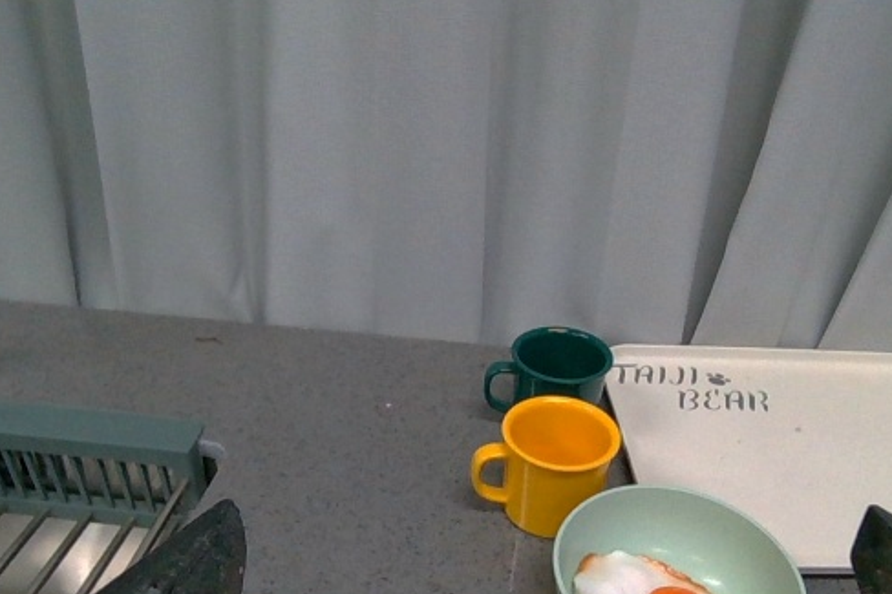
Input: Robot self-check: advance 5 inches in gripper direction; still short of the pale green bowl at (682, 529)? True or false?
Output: true
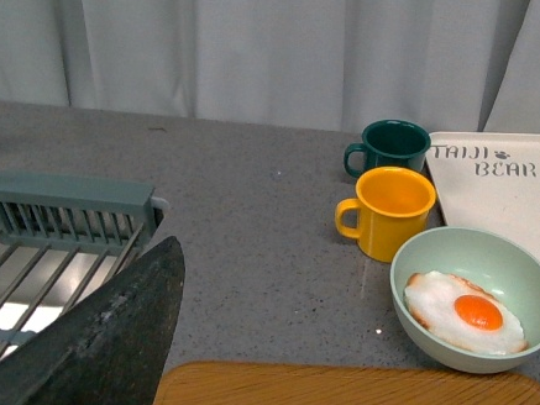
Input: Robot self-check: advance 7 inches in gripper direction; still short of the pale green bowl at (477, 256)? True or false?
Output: true
